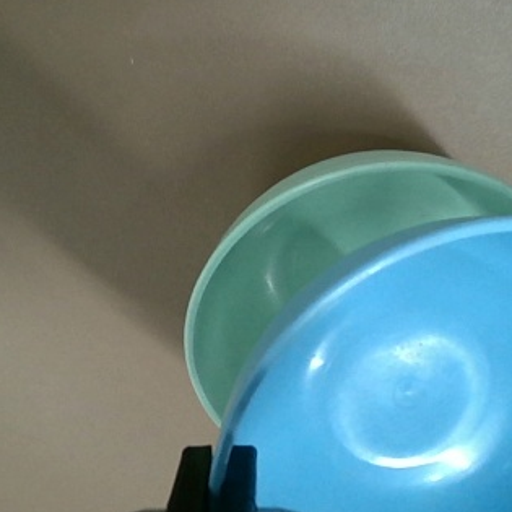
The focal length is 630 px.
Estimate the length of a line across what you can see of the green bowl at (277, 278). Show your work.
Actual size ≈ 11.2 cm
Edges: (184, 345), (459, 165)
Size in the image = √((459 − 184)² + (345 − 165)²) = 329 px
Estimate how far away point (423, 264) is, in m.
0.170
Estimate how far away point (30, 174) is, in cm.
24.1
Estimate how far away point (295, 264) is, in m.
0.240
